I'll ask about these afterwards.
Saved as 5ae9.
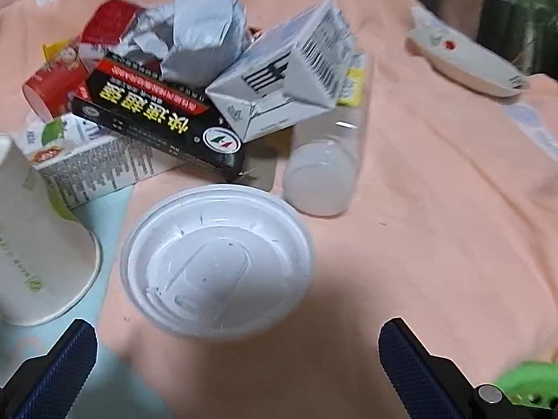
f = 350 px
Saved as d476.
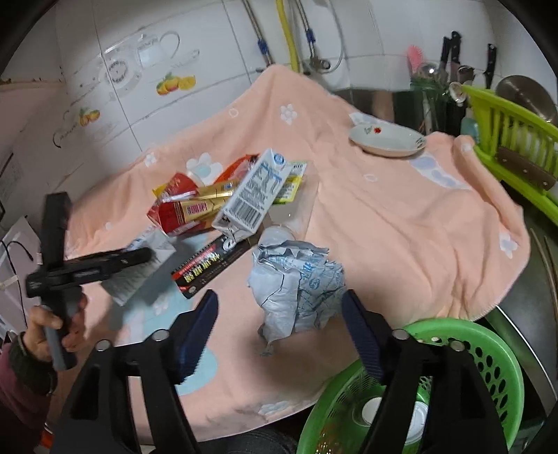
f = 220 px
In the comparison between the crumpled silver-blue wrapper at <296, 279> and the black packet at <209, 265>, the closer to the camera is the crumpled silver-blue wrapper.
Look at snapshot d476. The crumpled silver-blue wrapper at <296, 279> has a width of 76 millimetres.
